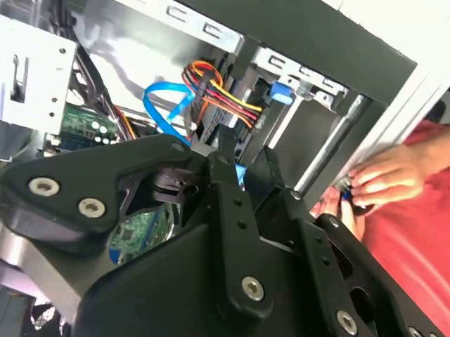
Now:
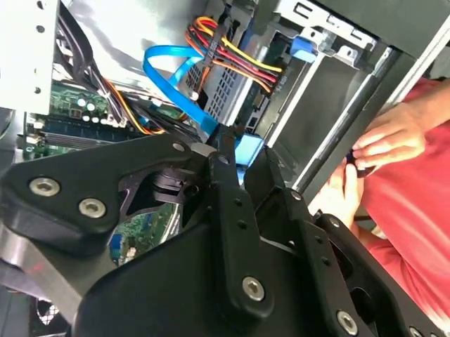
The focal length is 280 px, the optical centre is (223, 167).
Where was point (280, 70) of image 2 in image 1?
[260, 109]
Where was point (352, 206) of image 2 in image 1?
hidden
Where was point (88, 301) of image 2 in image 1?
on the gripper
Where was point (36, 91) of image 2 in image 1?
[51, 115]
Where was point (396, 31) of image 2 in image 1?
[364, 82]
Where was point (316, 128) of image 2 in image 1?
[300, 162]
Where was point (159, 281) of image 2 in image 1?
on the gripper
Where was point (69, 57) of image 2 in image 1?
[86, 87]
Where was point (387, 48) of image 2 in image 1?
[359, 96]
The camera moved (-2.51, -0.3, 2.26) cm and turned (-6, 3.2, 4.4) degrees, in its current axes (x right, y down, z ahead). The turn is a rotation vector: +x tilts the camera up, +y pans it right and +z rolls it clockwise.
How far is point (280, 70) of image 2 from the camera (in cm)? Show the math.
In image 1: (260, 109)
Lens distortion: small
Corrected for the turn = (260, 109) rotated by (6, -3.2, -4.4) degrees = (239, 76)
Disparity in x = 239 − 280 = -41 px
Pixels from centre = 239 − 223 = 16 px
Depth = (focal length × move right − pixels from centre × move ahead) / disparity = (280 × (-2.51) − 16 × 2.26) / (-41) = (-702.8 − 36.16) / (-41) = -738.96 / (-41) = 18.0 cm
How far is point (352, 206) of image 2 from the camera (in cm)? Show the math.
In image 1: hidden, so can't triangulate
Depth by eye ≈ 52.8 cm
